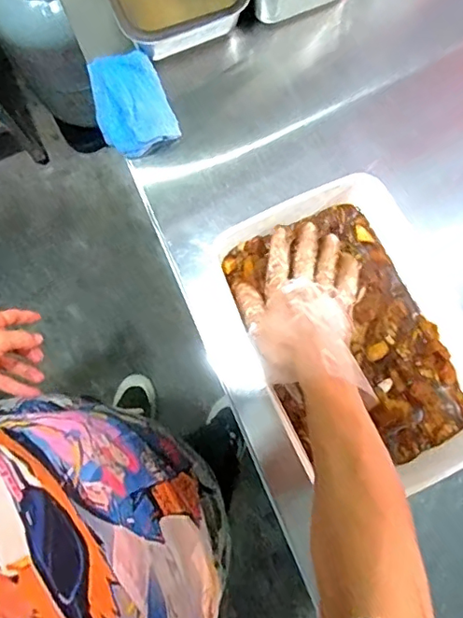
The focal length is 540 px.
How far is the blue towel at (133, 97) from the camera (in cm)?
70.7
